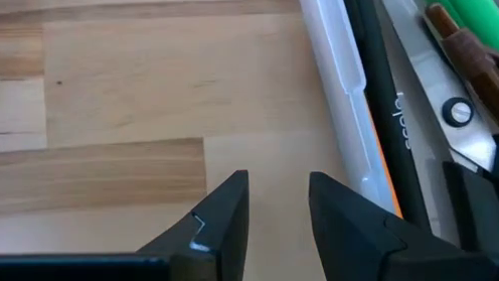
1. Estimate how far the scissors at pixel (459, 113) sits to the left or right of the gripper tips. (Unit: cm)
6.1 cm to the right.
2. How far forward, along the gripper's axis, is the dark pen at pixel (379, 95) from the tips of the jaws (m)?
Something like 0.007 m.
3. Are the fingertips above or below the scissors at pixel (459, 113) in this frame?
The fingertips appear below the scissors at pixel (459, 113) in the frame.
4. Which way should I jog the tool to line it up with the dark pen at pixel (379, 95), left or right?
I'd say right.
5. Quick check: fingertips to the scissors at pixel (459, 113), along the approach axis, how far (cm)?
Approx. 0.9 cm.
